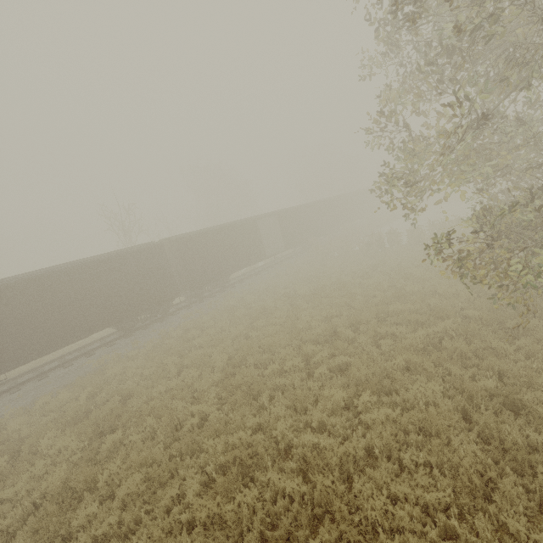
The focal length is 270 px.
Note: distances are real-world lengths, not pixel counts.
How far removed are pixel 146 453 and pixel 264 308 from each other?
955 centimetres

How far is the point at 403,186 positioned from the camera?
26.9 ft

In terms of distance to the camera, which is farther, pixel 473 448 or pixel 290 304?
pixel 290 304

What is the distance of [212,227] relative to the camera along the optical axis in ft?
68.2

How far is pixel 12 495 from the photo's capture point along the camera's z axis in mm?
6789

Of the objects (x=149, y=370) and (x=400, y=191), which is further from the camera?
(x=149, y=370)

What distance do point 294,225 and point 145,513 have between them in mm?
24405

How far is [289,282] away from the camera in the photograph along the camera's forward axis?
18984mm

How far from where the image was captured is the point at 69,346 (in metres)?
18.5

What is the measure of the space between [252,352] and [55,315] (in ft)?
32.5

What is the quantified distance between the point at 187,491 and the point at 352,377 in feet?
15.7

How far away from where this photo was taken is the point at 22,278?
40.2 ft

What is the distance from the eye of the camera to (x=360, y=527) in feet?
14.2

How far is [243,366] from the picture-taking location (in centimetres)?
1001

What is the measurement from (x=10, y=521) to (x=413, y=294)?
14.8 metres

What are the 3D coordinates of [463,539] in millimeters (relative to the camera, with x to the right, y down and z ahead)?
(2824, 3934, 3990)

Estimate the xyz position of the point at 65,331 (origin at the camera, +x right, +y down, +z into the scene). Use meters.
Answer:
(-10.12, 2.94, 13.36)

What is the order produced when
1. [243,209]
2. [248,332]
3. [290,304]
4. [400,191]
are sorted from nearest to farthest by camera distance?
1. [400,191]
2. [248,332]
3. [290,304]
4. [243,209]

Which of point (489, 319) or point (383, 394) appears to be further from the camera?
point (489, 319)

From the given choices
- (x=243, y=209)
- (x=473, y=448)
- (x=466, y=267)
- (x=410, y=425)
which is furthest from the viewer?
(x=243, y=209)

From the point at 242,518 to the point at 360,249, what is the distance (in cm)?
2104
